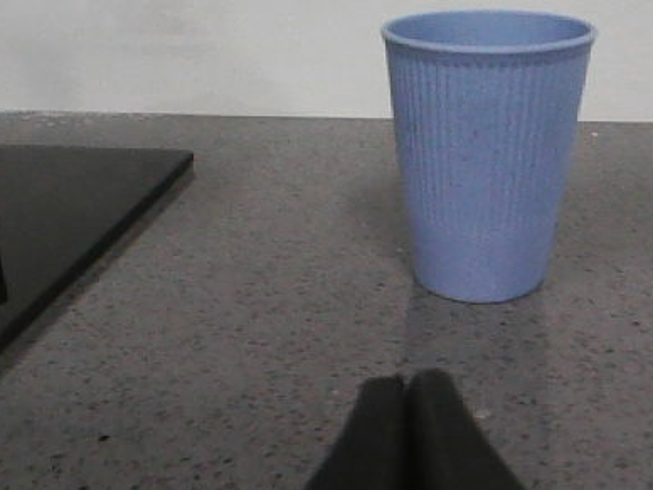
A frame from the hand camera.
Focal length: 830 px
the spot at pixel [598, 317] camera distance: 0.32 m
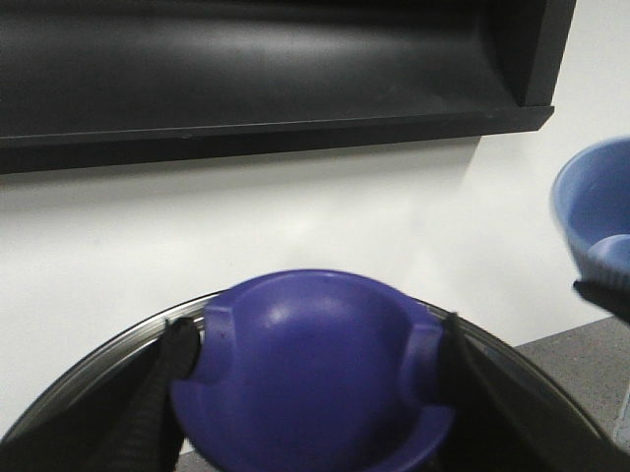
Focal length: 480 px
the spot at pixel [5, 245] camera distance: 0.34 m
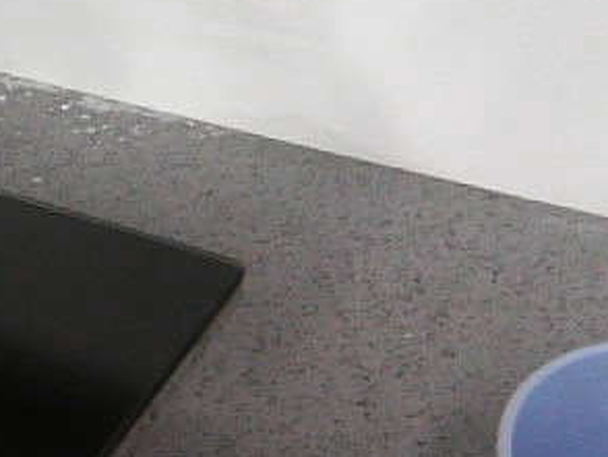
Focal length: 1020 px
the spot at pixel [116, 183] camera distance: 0.49 m
